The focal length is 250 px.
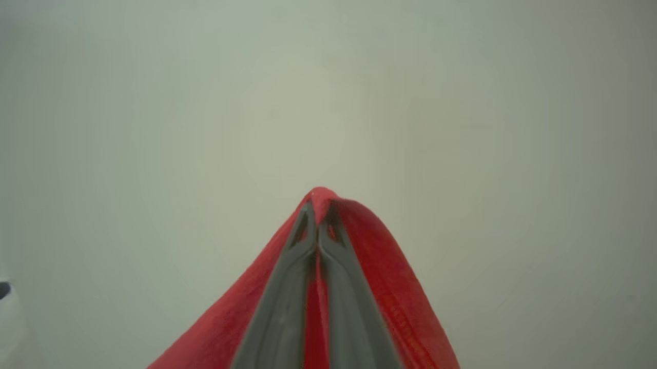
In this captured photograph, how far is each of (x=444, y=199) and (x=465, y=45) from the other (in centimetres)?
27.4

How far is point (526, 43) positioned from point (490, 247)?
36.0 centimetres

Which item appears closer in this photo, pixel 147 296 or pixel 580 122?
pixel 580 122

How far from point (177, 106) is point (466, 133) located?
0.51 metres

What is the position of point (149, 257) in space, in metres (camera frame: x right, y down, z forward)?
(-0.323, 0.133, 0.447)

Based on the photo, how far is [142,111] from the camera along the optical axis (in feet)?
1.44

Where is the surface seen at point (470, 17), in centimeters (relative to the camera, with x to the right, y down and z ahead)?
(24.9, -29.1, 42.9)

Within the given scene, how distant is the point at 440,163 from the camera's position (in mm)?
452

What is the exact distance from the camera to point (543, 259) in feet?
1.43

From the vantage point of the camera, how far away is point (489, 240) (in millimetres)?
447

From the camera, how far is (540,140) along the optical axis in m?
0.42

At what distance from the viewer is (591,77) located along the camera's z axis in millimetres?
398

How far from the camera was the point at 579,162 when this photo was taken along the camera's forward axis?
0.41 metres

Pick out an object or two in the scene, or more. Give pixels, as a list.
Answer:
- plain pale wall (328, 77)

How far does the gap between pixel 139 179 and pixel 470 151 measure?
1.928 ft

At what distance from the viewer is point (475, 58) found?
43.2cm
